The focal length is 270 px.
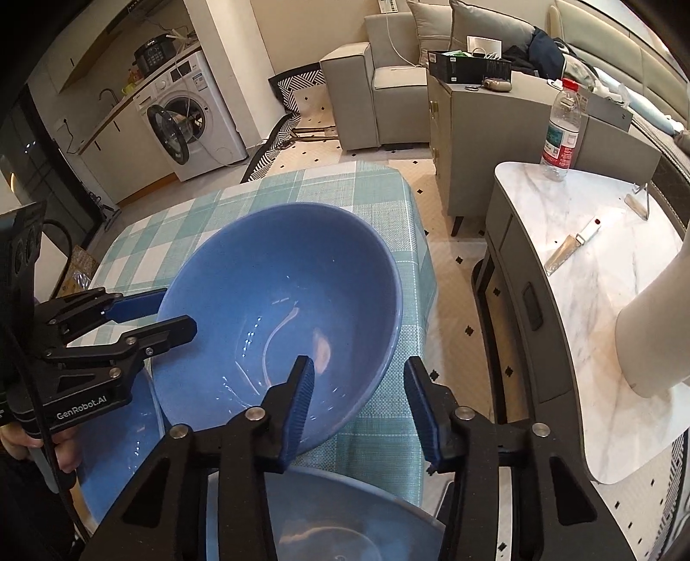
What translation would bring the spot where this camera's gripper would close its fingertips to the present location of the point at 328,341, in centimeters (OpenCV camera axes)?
(-2.2, -0.6, 5.7)

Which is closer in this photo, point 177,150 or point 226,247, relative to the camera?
point 226,247

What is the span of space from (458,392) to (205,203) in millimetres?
662

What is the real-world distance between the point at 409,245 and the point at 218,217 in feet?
0.92

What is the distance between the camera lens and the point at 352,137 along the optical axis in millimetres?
1079

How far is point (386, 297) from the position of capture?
139mm

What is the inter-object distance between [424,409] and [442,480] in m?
0.55

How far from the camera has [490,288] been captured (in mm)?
676

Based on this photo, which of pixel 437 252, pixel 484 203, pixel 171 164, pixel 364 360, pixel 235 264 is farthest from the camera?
pixel 171 164

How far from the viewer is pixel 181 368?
146mm

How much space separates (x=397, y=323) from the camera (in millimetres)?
117

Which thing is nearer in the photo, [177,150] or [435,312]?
[435,312]

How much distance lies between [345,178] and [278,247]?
0.601 ft

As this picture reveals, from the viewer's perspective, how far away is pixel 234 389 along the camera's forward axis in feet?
0.55

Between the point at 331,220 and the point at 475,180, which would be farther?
the point at 475,180

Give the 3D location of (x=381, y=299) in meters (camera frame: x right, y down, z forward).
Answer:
(0.013, 0.000, 0.145)

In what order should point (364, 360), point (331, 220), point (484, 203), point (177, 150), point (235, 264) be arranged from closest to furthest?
1. point (364, 360)
2. point (331, 220)
3. point (235, 264)
4. point (484, 203)
5. point (177, 150)

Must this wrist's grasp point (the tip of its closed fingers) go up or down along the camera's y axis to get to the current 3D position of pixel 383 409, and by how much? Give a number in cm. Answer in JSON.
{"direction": "down", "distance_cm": 4.3}

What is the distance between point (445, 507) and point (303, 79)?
2.23 meters

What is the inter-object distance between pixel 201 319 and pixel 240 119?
156.2 cm

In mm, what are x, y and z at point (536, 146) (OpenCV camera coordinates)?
(414, -351, 430)

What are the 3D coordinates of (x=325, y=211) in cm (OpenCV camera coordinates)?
(-2.1, -5.9, 17.0)

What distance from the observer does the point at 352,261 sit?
0.17m

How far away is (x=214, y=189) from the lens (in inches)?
51.93

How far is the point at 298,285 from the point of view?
202mm

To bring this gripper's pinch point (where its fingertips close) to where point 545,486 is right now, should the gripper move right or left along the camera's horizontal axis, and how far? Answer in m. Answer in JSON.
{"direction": "right", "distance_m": 0.046}

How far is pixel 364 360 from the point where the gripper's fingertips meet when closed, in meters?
0.02
